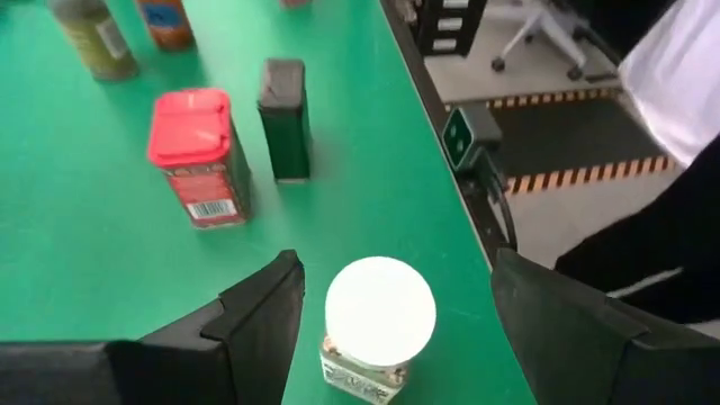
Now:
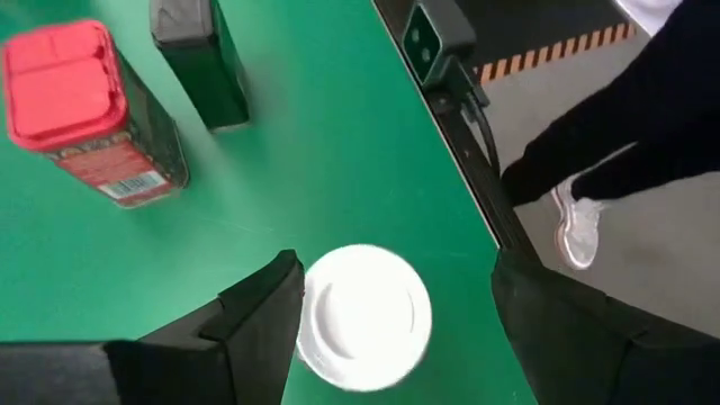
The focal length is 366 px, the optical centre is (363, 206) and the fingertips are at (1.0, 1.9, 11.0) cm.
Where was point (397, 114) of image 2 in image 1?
[431, 190]
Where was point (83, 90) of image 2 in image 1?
[203, 131]
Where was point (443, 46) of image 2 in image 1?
[474, 139]
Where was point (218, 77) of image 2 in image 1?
[296, 138]
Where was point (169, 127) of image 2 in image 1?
[246, 173]
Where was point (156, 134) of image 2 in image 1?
[239, 175]
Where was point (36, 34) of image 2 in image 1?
[183, 92]
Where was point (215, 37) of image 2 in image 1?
[300, 110]
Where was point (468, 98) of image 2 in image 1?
[492, 183]
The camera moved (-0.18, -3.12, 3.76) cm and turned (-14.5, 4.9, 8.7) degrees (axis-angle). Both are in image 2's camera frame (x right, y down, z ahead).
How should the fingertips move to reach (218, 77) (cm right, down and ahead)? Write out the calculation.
In image 1: (296, 138)
Lens distortion: small, but the parallax is too slight for a reliable depth
Estimated depth ≈ 20.6 cm
Right of the camera = (x − centre x) × depth ÷ focal length = (218 − 363) × 20.6 ÷ 366 = -8.2 cm
Down from the camera = (y − centre y) × depth ÷ focal length = (77 − 206) × 20.6 ÷ 366 = -7.3 cm
From the fingertips = (right, down, depth) − fingertips = (-8.2, -7.3, 20.6) − (1.0, 1.9, 11.0) = (-9.2, -9.2, 9.6) cm
Is that point where the fingertips would close? no
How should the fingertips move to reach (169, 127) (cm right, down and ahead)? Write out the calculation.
In image 1: (246, 173)
Lens distortion: small
With the camera's turn undone = (246, 173) rotated by (14.5, -4.9, -8.7) degrees = (192, 96)
Disparity in y = 96 − 127 = -31 px
Pixels from centre = 96 − 206 = -110 px
Depth = (focal length × move down − pixels from centre × move ahead) ÷ disparity = (366 × (-3.12) − (-110) × 3.76) ÷ (-31) = (-1141.92 − (-413.6)) ÷ (-31) = -728.32 ÷ (-31) = 23.5 cm
Right of the camera ≈ -12.7 cm
Down from the camera ≈ -5.1 cm
From the fingertips = (right, down, depth) − fingertips = (-12.7, -5.1, 23.5) − (1.0, 1.9, 11.0) = (-13.7, -7.0, 12.5) cm
Is that point where the fingertips would close? no
